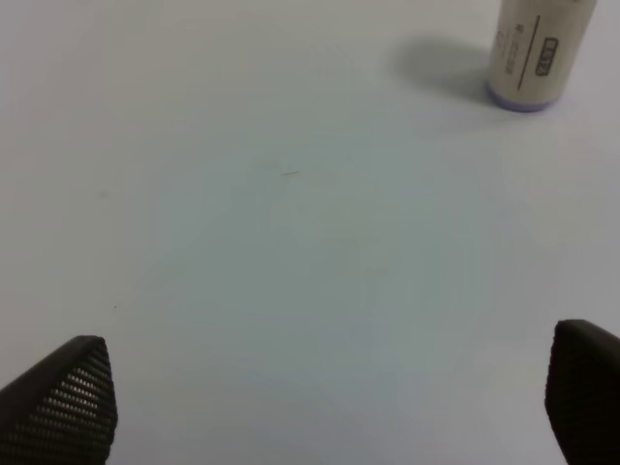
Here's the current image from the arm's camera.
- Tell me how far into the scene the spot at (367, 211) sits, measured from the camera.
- 43.8 centimetres.
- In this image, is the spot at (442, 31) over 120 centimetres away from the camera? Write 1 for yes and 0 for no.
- 0
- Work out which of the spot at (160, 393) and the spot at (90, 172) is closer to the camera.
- The spot at (160, 393).
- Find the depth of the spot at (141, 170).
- 46.8 centimetres.
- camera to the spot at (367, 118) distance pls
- 49.0 centimetres.
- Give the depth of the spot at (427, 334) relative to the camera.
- 38.2 centimetres.
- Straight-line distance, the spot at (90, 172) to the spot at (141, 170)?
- 4.0 centimetres.
